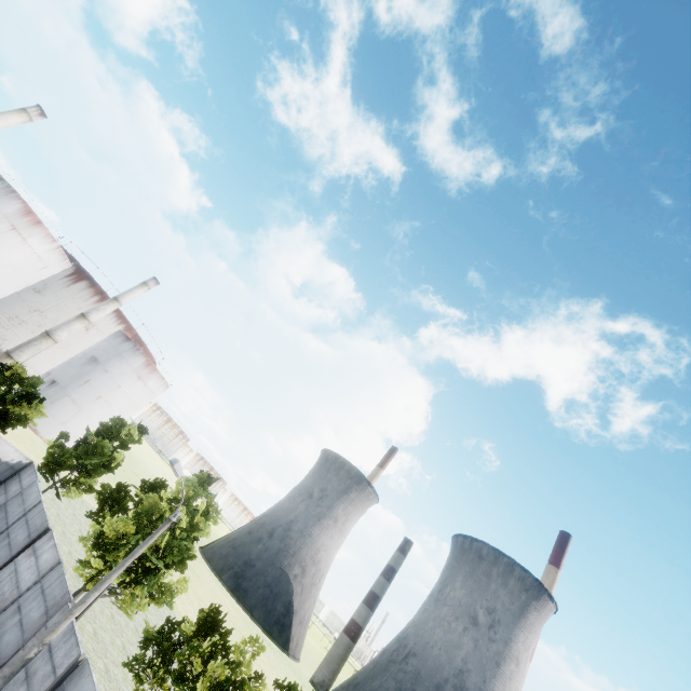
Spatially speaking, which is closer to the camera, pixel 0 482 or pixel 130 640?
pixel 0 482

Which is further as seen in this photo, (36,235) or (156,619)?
(36,235)

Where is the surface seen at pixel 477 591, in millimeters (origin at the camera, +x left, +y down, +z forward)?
(-27993, 51987, 73125)

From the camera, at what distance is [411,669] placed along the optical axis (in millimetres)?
64812

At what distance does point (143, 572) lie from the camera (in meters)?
17.8

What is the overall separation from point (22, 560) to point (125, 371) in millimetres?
41858

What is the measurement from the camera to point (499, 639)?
67.5m

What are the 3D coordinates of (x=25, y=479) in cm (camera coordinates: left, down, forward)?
(2153, 904, 2323)

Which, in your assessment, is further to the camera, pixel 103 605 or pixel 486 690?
pixel 486 690

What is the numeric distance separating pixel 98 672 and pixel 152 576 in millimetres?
8212

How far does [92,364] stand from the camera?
175ft

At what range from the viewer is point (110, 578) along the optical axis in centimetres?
1410

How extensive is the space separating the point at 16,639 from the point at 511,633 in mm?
84292

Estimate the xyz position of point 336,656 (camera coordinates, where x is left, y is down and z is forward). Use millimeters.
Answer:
(2122, 72012, 79875)

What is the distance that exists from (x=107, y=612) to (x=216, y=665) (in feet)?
65.3

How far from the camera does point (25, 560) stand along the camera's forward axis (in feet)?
58.1

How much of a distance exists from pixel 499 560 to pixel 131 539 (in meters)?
82.2

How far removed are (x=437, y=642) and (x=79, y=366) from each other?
8199 centimetres

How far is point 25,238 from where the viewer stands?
43.2 metres

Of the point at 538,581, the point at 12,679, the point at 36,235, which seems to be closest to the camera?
the point at 12,679

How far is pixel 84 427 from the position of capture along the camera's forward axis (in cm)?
5203

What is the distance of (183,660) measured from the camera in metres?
14.1

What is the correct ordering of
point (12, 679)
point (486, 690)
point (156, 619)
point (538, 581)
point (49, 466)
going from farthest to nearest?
point (538, 581)
point (486, 690)
point (156, 619)
point (49, 466)
point (12, 679)
